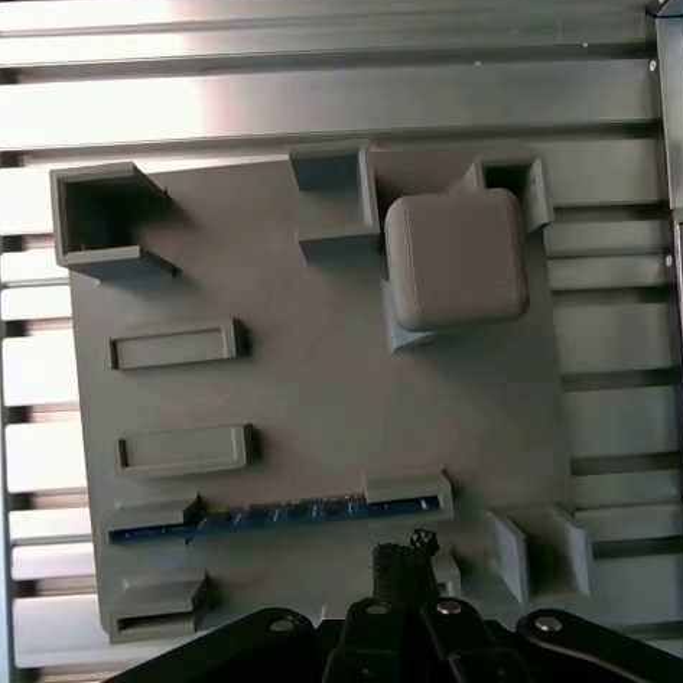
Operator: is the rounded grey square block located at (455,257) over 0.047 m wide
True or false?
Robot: false
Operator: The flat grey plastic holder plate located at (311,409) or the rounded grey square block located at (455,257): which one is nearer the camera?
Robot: the rounded grey square block
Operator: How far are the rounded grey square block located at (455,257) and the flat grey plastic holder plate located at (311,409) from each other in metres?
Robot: 0.150 m
